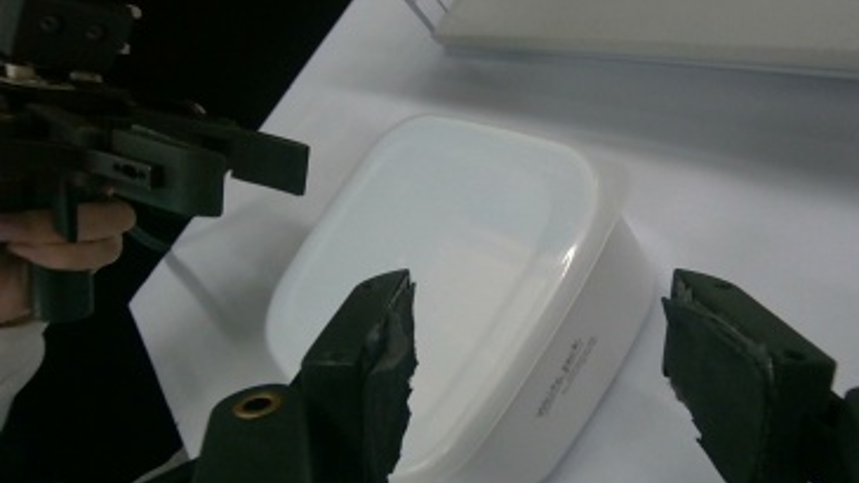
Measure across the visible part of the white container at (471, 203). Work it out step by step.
Real size ≈ 12.9 cm
Opposite edges: (328, 212), (598, 397)
Apparent size = √((598 - 328)² + (397 - 212)²) = 327 px
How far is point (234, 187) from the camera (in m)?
0.438
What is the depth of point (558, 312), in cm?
13.7
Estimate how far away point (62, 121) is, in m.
0.189
